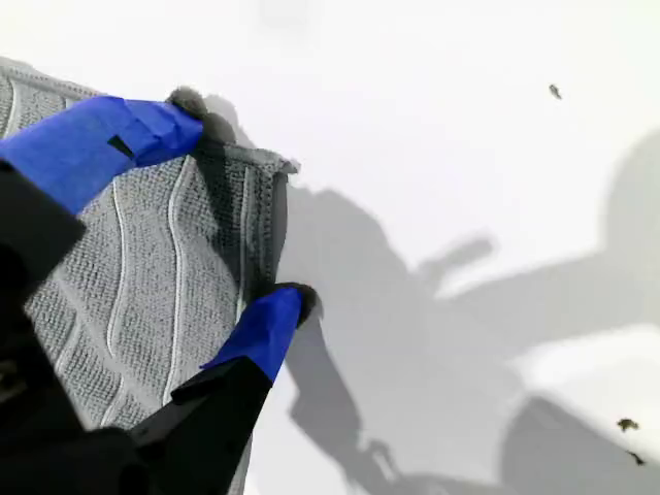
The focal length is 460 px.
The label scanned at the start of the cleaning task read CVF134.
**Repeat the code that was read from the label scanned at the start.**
The label scanned at the start read CVF134.

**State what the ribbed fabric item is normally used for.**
Wiping or drying things

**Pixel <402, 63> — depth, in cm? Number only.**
11.3

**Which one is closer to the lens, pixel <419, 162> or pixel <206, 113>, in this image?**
pixel <419, 162>

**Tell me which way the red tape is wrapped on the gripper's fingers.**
The tape on the gripper's fingers is blue, not red.

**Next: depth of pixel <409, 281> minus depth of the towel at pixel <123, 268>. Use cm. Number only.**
-4.9

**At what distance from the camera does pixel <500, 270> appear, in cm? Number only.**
11.4

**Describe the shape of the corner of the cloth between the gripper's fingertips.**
The cloth's corner is roughly a right angle with a small pointed tip.

